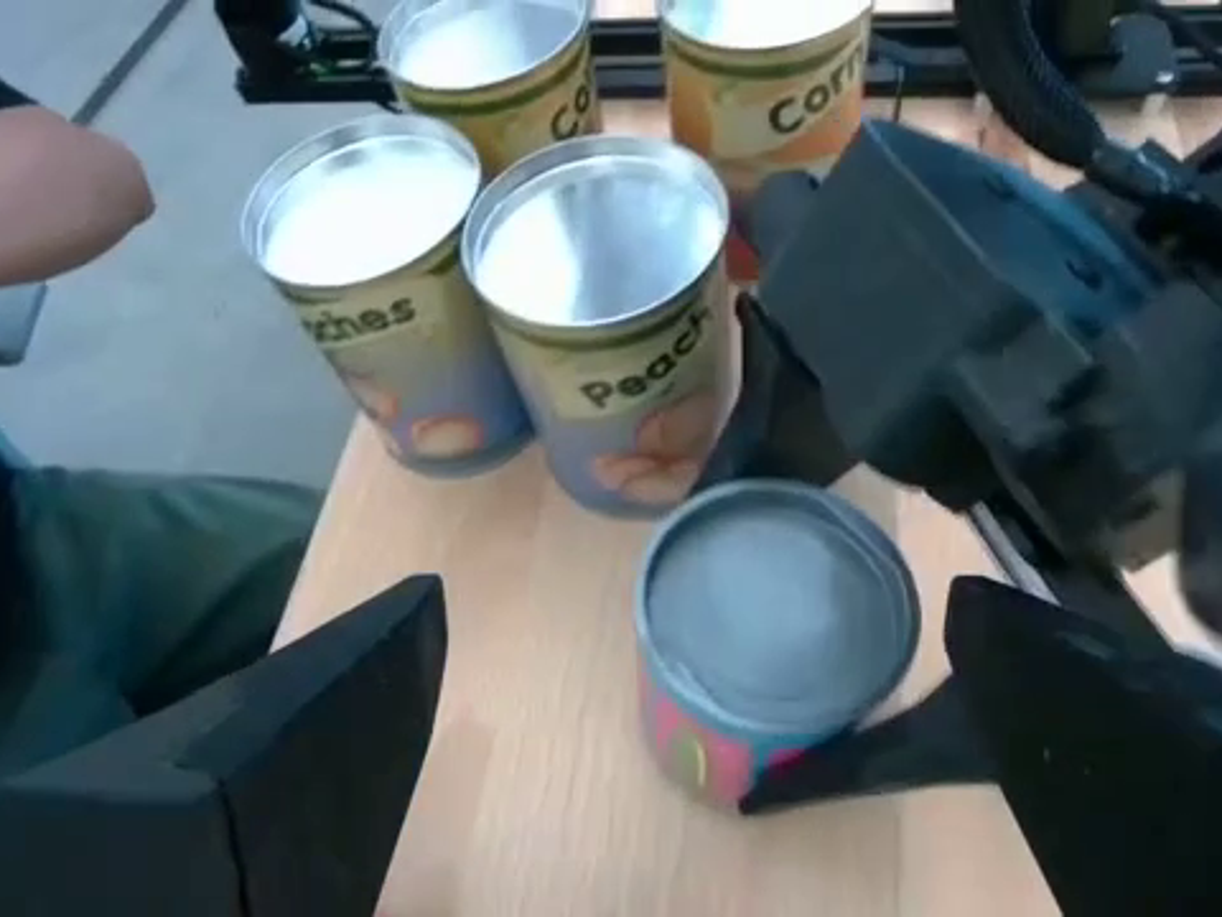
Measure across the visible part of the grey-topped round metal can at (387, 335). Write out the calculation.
Actual size ≈ 11.1 cm
Edges: (346, 125), (413, 468)
Apparent size = √((413 - 346)² + (468 - 125)²) = 349 px
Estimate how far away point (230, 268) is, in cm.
185.4
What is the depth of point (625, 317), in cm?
19.9
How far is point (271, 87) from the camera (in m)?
0.700
